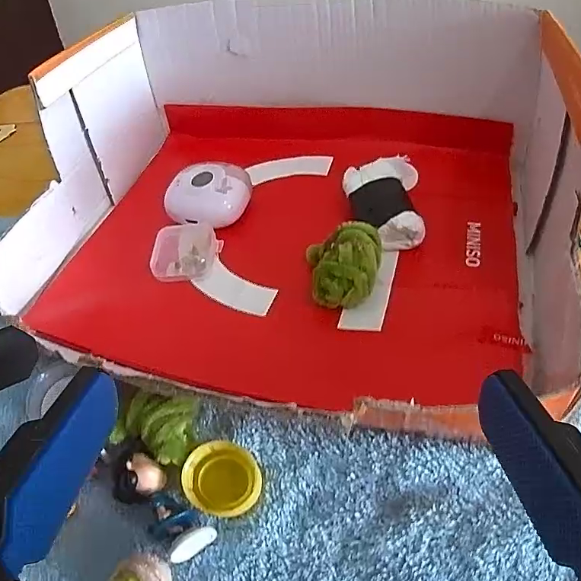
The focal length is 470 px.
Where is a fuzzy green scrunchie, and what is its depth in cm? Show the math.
Position in the image: (346, 260)
Endpoints: (339, 225), (352, 306)
Span in pixels = sqrt((352 - 339)^2 + (306 - 225)^2) = 82 px
Physical span ≈ 3.9 cm
Depth = focal length * physical span / span in pixels = 470 * 3.9 / 82 = 22.4 cm
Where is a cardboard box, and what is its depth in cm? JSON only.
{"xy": [490, 63], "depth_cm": 25.4}
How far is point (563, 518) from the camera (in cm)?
6.3
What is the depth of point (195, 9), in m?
0.289
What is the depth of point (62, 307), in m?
0.239
